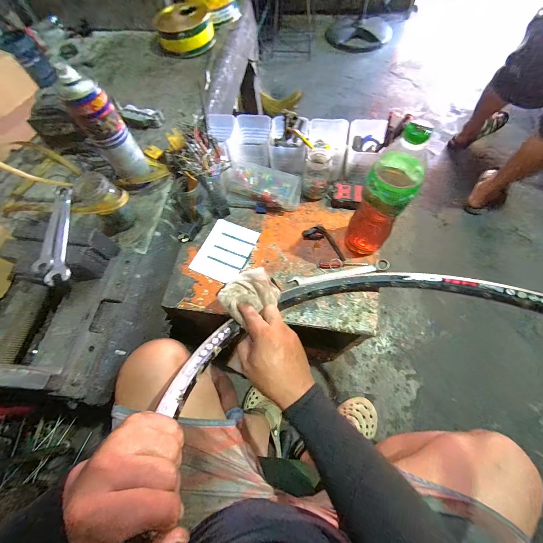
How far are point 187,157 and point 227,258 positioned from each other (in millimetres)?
226

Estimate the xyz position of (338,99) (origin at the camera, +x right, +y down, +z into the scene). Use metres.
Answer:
(0.391, -1.008, 1.510)

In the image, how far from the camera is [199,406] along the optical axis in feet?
1.40

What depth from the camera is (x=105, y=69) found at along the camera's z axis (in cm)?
75.6

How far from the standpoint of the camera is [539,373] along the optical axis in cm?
88.9

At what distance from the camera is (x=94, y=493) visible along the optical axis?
0.18 meters

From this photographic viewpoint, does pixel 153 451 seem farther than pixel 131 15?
No

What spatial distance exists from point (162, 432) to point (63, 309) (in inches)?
12.85

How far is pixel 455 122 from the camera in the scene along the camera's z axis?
1.35 metres

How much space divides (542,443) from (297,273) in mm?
960

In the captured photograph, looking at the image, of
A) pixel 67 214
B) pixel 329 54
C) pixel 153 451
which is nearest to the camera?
pixel 153 451

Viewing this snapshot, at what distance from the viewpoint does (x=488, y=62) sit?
1475 millimetres

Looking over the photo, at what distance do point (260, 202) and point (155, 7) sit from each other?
77.1 centimetres

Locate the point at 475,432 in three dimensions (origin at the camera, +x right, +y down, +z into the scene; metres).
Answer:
(0.389, 0.308, 0.492)

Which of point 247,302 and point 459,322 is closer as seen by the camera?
point 247,302

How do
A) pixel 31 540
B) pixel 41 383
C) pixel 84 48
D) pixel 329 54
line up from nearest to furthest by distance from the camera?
pixel 41 383, pixel 31 540, pixel 84 48, pixel 329 54

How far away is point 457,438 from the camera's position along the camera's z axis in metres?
0.49

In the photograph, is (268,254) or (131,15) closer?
(268,254)

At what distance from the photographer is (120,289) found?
1.512ft

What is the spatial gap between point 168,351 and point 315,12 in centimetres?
228.5

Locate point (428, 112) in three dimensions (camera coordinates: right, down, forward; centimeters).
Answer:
(86.0, -86.8, 141.0)

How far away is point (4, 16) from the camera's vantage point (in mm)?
784

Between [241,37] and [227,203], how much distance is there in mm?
651
